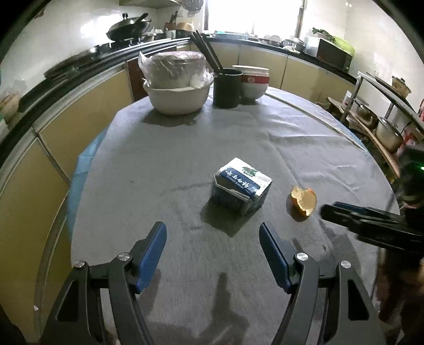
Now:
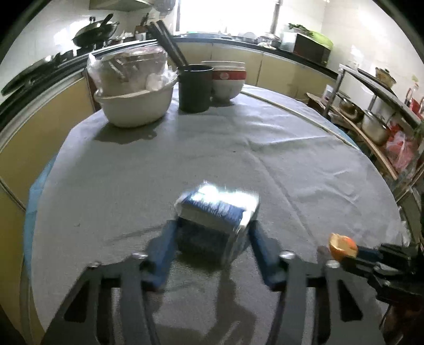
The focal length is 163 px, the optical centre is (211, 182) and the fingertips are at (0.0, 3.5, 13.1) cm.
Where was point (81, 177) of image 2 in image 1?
[132, 148]
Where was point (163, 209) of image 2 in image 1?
[201, 175]
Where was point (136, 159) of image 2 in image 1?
[179, 139]
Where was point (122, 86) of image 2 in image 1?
[171, 82]
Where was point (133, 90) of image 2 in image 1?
[180, 86]
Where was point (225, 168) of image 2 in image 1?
[249, 151]
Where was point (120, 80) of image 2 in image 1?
[170, 77]
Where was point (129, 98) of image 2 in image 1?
[177, 92]
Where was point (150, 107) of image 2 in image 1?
[192, 101]
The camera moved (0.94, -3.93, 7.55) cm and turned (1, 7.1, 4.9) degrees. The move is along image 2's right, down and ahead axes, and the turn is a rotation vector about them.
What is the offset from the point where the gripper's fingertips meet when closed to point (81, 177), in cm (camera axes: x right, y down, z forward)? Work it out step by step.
Match in image 1: (132, 148)
Lens distortion: too large to triangulate
Depth by eye ≈ 20.0 cm
Right of the camera ≈ -20.8 cm
Down from the camera ≈ -0.8 cm
From the fingertips = (right, down, depth) − fingertips = (-20.8, -0.8, 20.0) − (0.0, 3.5, 13.1) = (-20.8, -4.3, 6.9) cm
Would closing now pinch that exact spot? no
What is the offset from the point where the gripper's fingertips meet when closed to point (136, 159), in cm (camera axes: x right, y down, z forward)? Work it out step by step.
Match in image 1: (179, 139)
Lens distortion: too large to triangulate
Depth by eye ≈ 23.6 cm
Right of the camera ≈ -11.9 cm
Down from the camera ≈ -3.6 cm
From the fingertips = (right, down, depth) − fingertips = (-11.9, -3.6, 23.6) − (0.0, 3.5, 13.1) = (-11.9, -7.1, 10.5) cm
Would closing now pinch that exact spot? no
